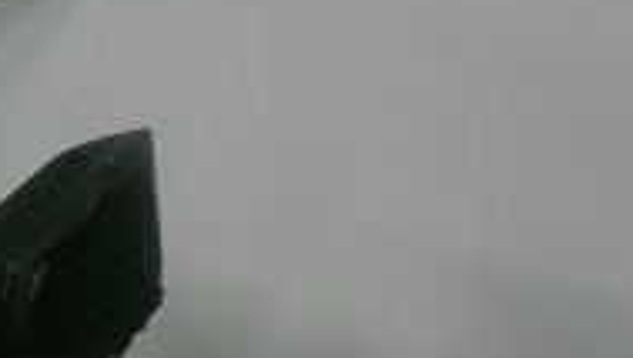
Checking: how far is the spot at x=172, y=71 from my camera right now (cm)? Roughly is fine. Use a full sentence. From the lens, the spot at x=172, y=71 is about 20 centimeters away.
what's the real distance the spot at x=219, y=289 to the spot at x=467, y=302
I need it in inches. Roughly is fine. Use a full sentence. In the real scene, the spot at x=219, y=289 and the spot at x=467, y=302 are separated by 2 inches, point to point.
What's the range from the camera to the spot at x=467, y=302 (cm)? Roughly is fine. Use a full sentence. The spot at x=467, y=302 has a depth from the camera of 15 centimeters.
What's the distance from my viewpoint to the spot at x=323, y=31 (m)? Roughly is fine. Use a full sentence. From the viewpoint of this photo, the spot at x=323, y=31 is 0.22 meters away.
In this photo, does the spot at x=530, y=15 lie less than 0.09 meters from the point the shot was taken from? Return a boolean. False
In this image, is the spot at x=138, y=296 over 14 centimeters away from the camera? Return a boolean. False
